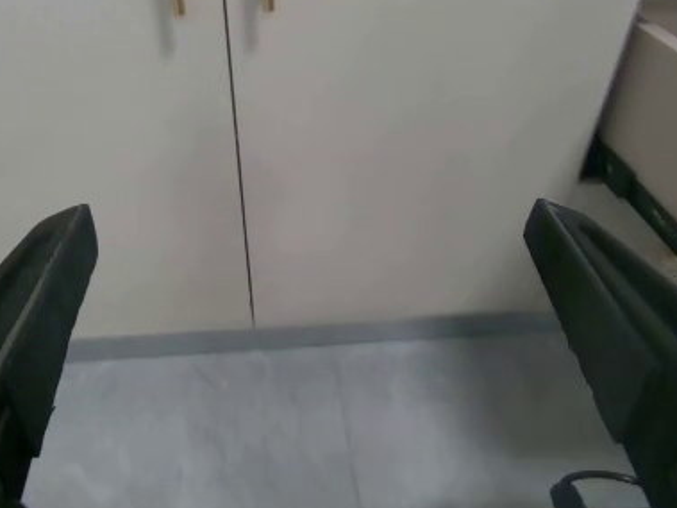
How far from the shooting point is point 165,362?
36.80 inches

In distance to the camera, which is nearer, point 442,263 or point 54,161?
point 54,161

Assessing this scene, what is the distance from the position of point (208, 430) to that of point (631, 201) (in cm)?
62.8

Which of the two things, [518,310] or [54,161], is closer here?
[54,161]

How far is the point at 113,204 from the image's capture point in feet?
2.18

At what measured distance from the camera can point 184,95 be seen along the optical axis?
59.0cm

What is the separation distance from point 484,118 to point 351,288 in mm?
292

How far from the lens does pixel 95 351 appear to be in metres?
0.91

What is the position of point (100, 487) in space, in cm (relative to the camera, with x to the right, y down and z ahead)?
(-32.8, 32.3, 76.6)

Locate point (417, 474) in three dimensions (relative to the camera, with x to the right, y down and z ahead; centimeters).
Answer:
(10.4, 30.1, 80.8)

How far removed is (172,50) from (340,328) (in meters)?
0.54

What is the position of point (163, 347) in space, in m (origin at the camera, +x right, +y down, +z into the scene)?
(-0.290, 0.155, 0.931)

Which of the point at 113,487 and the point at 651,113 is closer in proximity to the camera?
the point at 651,113

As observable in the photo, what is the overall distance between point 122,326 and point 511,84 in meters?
0.59

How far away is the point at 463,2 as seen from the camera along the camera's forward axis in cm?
57.2

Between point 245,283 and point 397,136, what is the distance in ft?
0.94

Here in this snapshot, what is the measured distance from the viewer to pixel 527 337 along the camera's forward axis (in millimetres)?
995

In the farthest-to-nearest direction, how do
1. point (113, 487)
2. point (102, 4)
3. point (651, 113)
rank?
point (113, 487) → point (651, 113) → point (102, 4)

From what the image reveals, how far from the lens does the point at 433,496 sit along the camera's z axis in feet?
2.58

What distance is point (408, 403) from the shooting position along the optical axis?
35.24 inches

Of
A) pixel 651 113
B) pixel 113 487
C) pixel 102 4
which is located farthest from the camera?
pixel 113 487

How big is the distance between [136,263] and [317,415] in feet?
1.16

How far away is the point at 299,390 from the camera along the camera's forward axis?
2.983 feet
